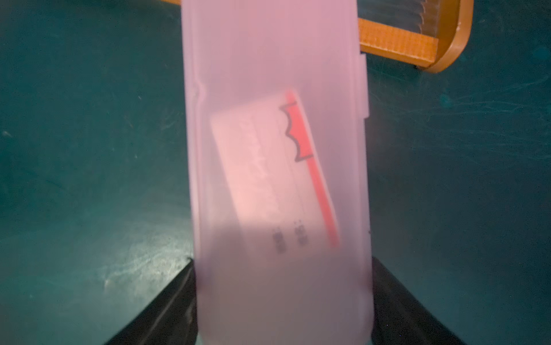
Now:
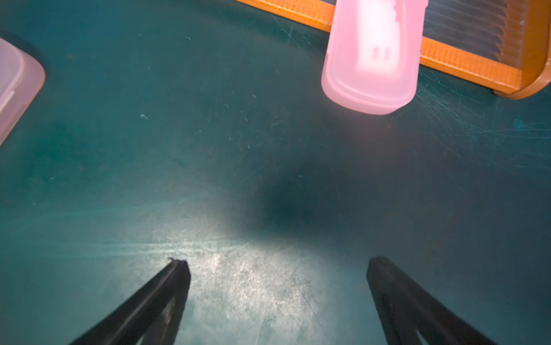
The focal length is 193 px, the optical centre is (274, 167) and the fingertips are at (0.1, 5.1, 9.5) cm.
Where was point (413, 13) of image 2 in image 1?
out of view
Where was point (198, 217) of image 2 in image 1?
[79, 243]
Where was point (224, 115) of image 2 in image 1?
[104, 122]
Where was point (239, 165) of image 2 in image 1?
[125, 179]
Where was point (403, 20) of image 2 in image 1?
out of view
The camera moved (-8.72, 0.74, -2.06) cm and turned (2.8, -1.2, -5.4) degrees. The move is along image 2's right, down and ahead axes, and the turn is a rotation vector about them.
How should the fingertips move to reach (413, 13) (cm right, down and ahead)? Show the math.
In image 1: out of view, so can't triangulate
Depth by eye ≈ 16.7 cm
Right of the camera ≈ 12.1 cm
Down from the camera ≈ -12.4 cm
From the fingertips = (right, down, depth) - fingertips = (12.1, -12.4, 16.7) - (0.1, 5.1, 9.5) = (12.0, -17.5, 7.2) cm
Between the fingers? no
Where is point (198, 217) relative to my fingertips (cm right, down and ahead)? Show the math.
In image 1: (79, 243)
Lens distortion: small
Corrected for the turn = (79, 243) rotated by (-2.8, 1.2, 5.4) degrees = (77, 234)
Disparity in x = 77 - 198 = -121 px
Pixels from centre = 77 - 274 = -197 px
Depth = (focal length · move right - pixels from centre · move ahead) / disparity = (193 · (-8.72) - (-197) · (-2.06)) / (-121) = (-1682.96 - 405.82) / (-121) = -2088.78 / (-121) = 17.3 cm
Right of the camera ≈ -6.8 cm
Down from the camera ≈ 4.1 cm
From the fingertips = (right, down, depth) - fingertips = (-6.8, 4.1, 17.3) - (0.1, 5.1, 9.5) = (-6.9, -1.0, 7.8) cm
Between the fingers? no
